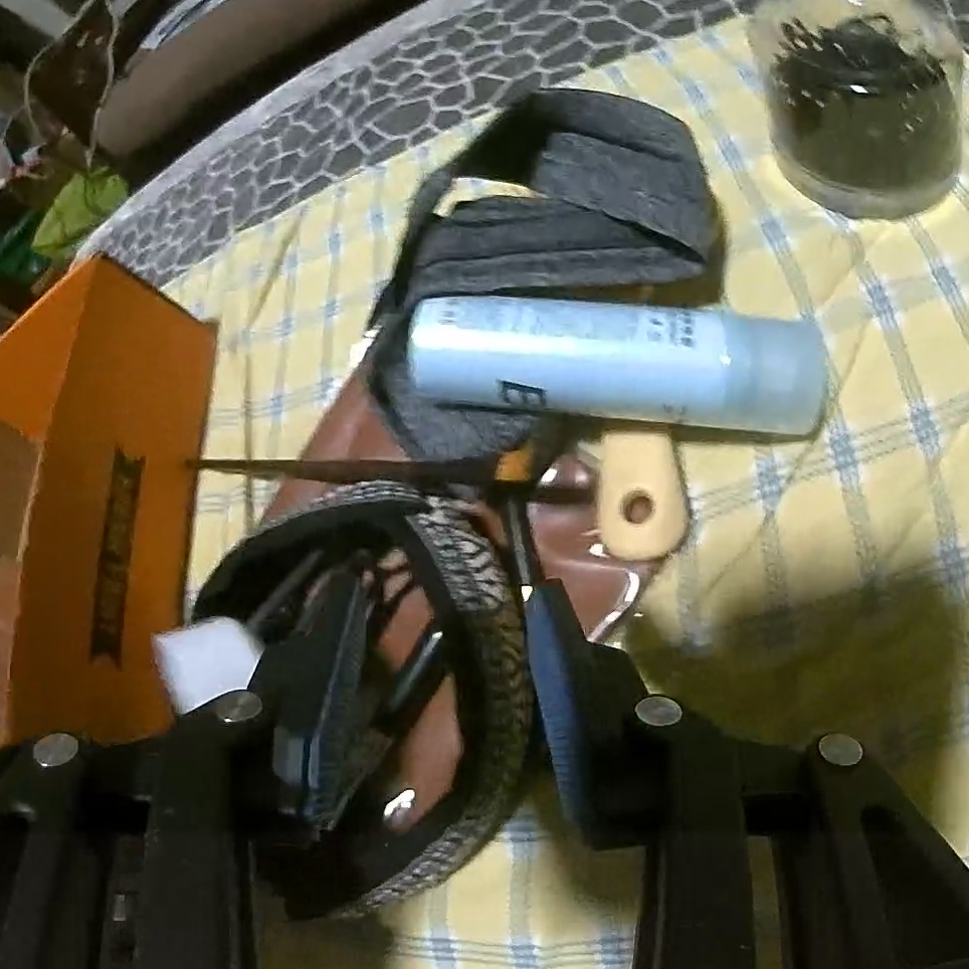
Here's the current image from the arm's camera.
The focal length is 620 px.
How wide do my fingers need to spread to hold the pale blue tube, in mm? 32 mm.
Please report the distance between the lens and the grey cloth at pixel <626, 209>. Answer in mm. 187 mm.
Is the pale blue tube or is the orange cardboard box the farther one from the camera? The orange cardboard box.
